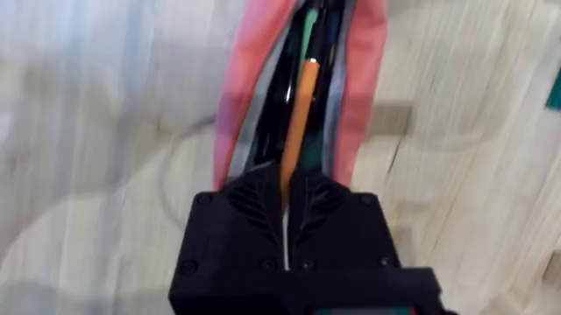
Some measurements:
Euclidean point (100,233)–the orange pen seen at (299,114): 23.9 centimetres
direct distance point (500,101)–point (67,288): 44.4 centimetres
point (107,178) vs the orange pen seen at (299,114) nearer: the orange pen seen at (299,114)
